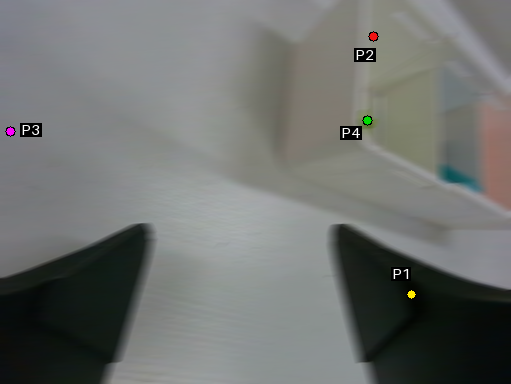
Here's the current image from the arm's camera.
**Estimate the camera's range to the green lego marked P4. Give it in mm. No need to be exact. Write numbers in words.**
Three hundred nine millimetres

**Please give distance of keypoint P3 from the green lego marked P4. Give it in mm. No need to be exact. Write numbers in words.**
Two hundred eighty-four millimetres

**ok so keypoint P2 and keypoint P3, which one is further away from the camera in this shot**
Keypoint P2

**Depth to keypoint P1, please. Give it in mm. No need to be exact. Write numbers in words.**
Seventy-seven millimetres

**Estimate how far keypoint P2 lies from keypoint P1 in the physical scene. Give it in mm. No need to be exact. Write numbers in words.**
Two hundred sixty-three millimetres

